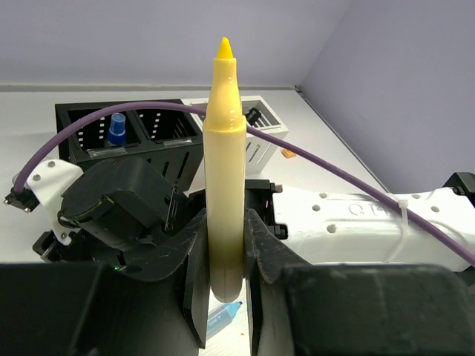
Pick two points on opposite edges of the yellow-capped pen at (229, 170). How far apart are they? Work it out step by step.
Physical size ≈ 1.4 cm
Opposite edges: (205, 170), (244, 170)
Size in the image = 244 - 205 = 39 px
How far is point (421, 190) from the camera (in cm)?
78.0
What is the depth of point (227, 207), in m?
0.106
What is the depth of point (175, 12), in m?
0.616
